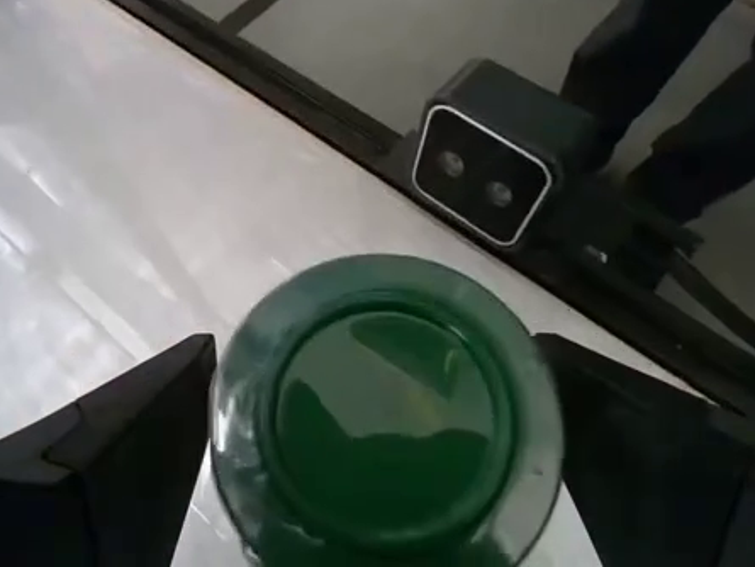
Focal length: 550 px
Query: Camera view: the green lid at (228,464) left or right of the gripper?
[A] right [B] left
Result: B
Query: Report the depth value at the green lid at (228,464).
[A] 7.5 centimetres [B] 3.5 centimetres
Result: A
